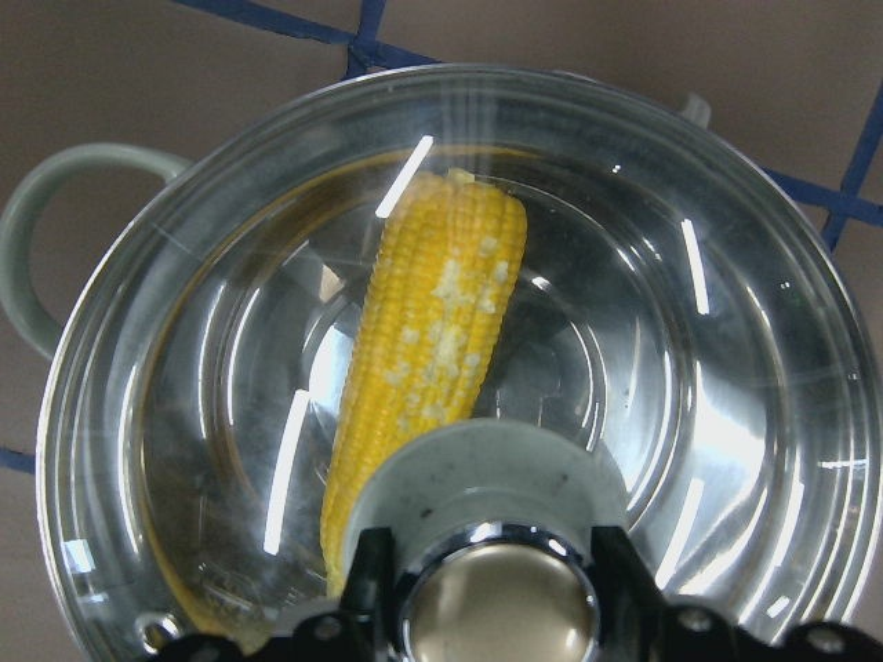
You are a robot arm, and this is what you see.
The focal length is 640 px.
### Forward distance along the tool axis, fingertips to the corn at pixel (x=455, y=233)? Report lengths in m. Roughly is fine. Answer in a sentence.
Depth-wise, along the approach, the corn at pixel (x=455, y=233) lies in front of the fingers by 0.07 metres.

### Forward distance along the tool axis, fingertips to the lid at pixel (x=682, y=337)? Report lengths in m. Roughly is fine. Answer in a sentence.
Depth-wise, along the approach, the lid at pixel (x=682, y=337) lies in front of the fingers by 0.10 metres.

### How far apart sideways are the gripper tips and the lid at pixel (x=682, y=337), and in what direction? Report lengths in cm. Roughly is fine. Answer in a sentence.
The lateral move that lines the hand up with the lid at pixel (x=682, y=337) is 8 centimetres to the right.

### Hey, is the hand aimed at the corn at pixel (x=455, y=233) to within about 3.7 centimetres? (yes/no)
no

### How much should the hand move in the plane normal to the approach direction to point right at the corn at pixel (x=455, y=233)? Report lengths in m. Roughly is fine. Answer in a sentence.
To line the gripper up with the corn at pixel (x=455, y=233) in its own frame, it should move 0.01 metres to the left and 0.08 metres up.

